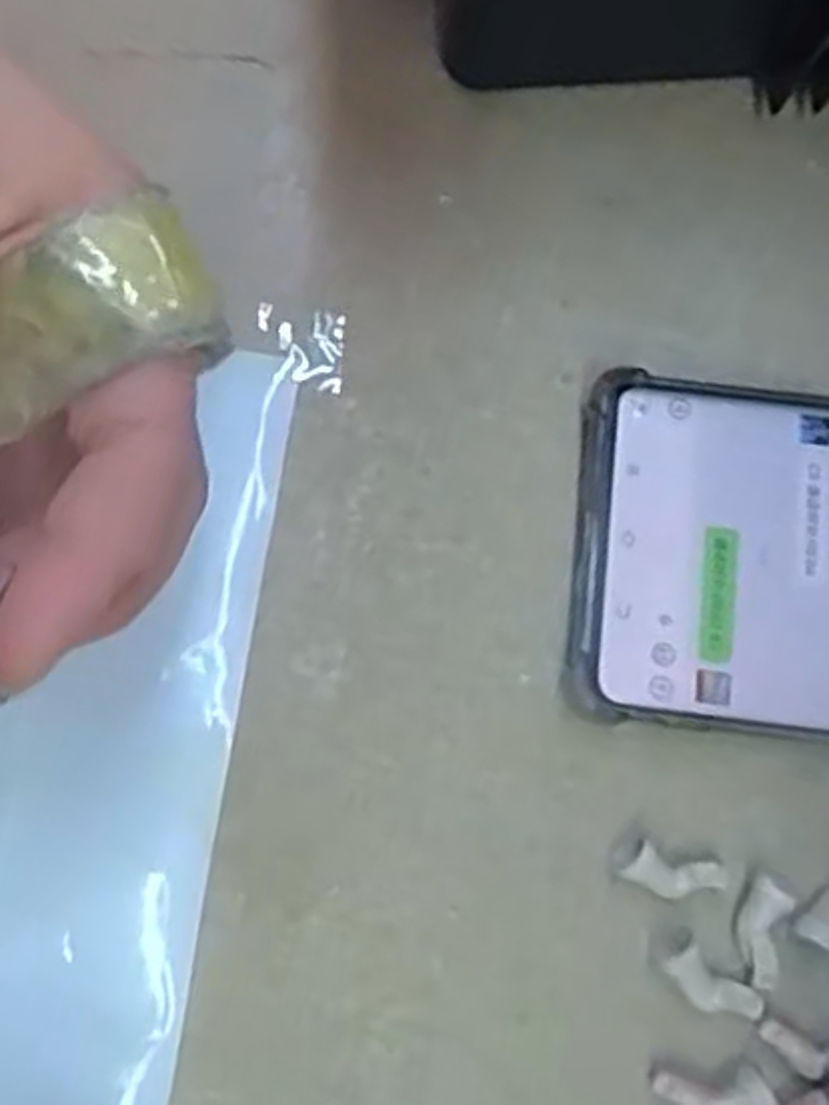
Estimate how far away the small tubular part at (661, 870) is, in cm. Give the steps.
Opposite edges: (626, 858), (723, 889)
Real span ≈ 2.1 cm
Span in pixels = sqrt((723 - 626)^2 + (889 - 858)^2) = 102 px
Focal length ≈ 1140 px
Distance from the camera = focal length * real span / span in pixels = 1140 * 2.1 / 102 = 23.5 cm
